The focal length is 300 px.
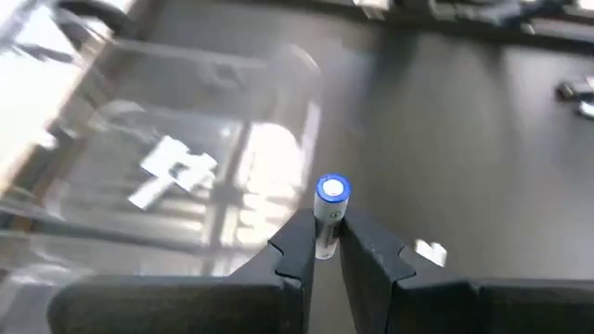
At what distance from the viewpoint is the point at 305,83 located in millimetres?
360

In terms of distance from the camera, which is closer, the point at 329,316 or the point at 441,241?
the point at 329,316

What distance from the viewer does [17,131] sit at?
309 millimetres

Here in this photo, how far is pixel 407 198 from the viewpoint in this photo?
0.991ft

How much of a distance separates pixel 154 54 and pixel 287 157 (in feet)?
0.72

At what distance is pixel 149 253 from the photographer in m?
0.27

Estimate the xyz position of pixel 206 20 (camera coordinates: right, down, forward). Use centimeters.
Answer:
(-12.5, -20.1, 40.2)

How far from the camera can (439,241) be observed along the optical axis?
11.19 inches

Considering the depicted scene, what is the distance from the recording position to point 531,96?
37.0 centimetres

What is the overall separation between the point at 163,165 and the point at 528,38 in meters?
0.50

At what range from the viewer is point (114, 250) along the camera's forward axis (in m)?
0.27

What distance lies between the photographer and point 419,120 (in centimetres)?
34.5

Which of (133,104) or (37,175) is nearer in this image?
(37,175)

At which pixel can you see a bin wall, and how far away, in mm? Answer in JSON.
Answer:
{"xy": [279, 139], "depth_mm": 325}

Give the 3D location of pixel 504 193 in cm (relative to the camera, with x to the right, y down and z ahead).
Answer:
(21.3, 2.4, 31.0)

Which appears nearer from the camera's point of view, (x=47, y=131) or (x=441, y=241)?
(x=441, y=241)

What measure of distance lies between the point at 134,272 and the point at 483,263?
31.5 centimetres

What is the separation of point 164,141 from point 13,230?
5.97 inches
